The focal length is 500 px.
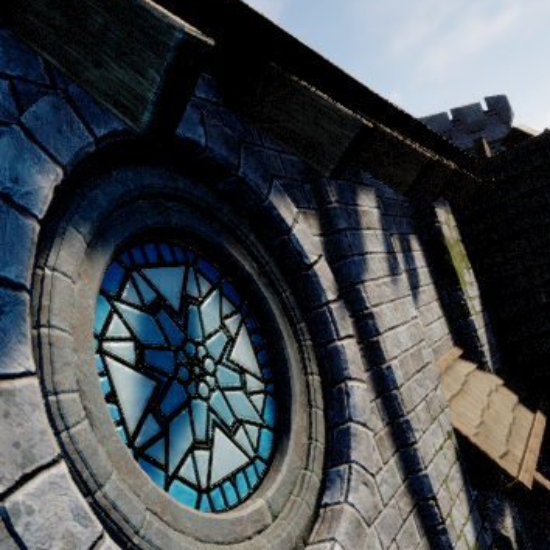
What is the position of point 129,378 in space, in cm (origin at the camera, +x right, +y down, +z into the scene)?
(-59, 42, 194)

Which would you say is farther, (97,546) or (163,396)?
(163,396)

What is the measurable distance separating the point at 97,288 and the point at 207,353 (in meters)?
0.76

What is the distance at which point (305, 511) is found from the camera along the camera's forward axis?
234 centimetres

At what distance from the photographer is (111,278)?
205 centimetres

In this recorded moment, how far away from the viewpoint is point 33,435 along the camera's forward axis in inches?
47.6

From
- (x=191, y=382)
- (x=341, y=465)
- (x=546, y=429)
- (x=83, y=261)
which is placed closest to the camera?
(x=83, y=261)

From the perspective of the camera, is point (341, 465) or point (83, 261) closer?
point (83, 261)

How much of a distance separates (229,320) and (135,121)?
1389 mm

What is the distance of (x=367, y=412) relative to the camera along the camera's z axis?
3.01m

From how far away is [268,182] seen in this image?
2940 mm

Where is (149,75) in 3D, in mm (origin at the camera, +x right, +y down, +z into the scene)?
(-352, -541, 1430)

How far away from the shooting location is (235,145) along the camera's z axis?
2.76 meters

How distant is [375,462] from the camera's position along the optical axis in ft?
9.75

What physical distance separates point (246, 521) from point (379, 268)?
7.50ft

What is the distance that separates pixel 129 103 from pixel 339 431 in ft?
6.93

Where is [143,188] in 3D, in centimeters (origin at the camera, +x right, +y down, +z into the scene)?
(-59, -37, 221)

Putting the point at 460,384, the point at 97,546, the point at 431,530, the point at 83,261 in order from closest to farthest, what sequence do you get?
the point at 97,546 → the point at 83,261 → the point at 431,530 → the point at 460,384

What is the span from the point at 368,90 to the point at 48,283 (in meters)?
2.68

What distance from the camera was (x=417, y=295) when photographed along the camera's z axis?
17.1 ft

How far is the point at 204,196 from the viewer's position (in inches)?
101

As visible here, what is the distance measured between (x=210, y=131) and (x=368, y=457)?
6.45 ft
